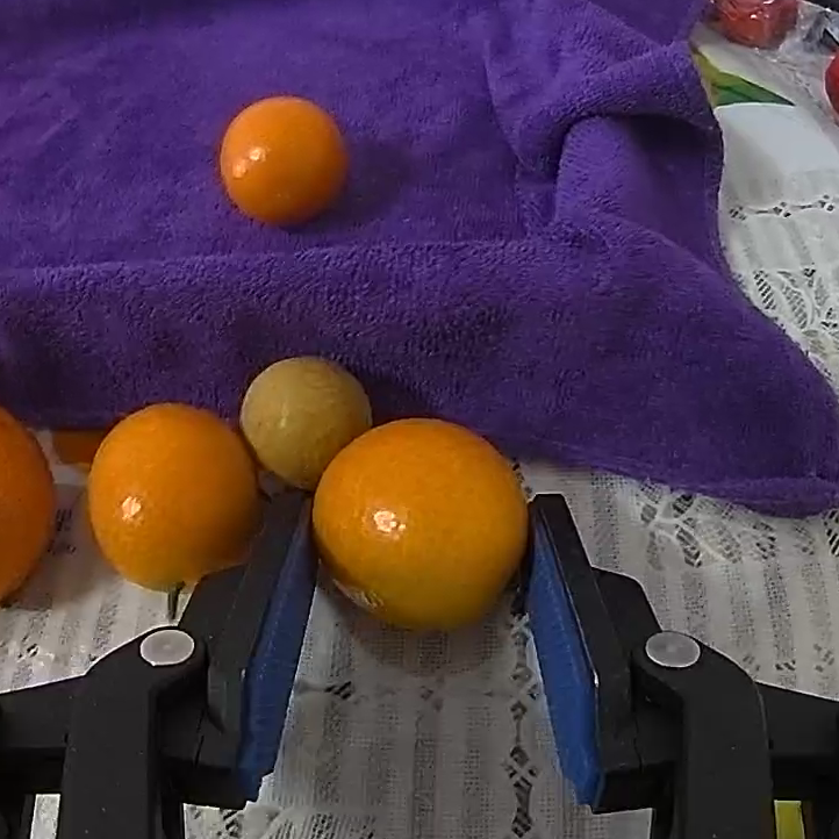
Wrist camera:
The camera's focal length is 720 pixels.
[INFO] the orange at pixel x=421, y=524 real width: 3.3 centimeters
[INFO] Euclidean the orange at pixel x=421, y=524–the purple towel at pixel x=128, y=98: 20.7 centimeters
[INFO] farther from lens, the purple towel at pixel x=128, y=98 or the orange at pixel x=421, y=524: The purple towel
